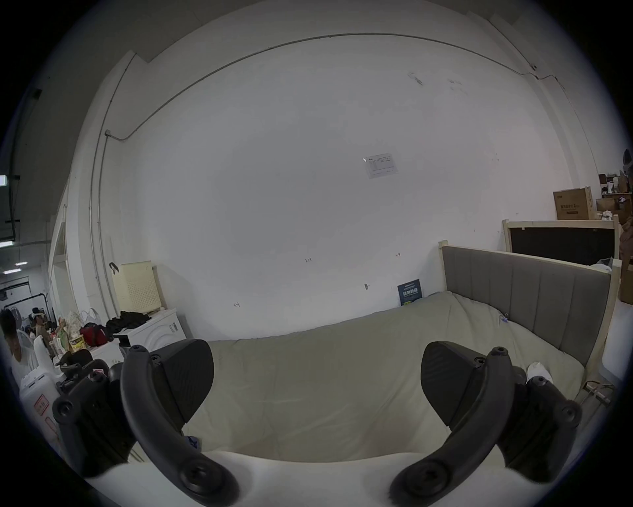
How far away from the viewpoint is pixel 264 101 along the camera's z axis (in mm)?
1200

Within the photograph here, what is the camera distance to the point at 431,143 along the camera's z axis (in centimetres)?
112.5

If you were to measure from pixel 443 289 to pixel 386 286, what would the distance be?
1.593 ft

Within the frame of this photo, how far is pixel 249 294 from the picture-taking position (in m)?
1.321

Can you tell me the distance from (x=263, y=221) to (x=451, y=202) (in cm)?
141.2

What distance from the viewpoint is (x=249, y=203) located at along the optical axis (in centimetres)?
127.1

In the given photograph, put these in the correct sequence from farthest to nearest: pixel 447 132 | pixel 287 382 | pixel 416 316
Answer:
pixel 447 132 → pixel 416 316 → pixel 287 382

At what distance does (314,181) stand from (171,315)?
157.2 cm

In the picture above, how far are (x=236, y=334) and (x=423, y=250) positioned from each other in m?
1.592

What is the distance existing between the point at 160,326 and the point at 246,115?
1.836 meters

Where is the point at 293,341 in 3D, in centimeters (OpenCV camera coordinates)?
(-14.7, 55.8, 110.3)

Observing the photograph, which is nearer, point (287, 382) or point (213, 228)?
point (287, 382)

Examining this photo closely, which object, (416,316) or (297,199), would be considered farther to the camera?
(297,199)

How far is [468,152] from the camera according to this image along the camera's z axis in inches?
42.89

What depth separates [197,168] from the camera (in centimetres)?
128.3

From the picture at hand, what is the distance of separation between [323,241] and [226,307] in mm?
926

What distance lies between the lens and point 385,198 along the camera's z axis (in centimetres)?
120.3

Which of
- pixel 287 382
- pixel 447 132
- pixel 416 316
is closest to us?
pixel 287 382

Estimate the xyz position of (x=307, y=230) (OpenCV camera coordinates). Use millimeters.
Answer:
(-61, -154, 1256)

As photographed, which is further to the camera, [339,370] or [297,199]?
[297,199]

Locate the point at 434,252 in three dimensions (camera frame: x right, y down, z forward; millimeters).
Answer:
(861, -10, 1199)

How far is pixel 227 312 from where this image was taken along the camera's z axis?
53.11 inches

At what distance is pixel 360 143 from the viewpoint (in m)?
1.182
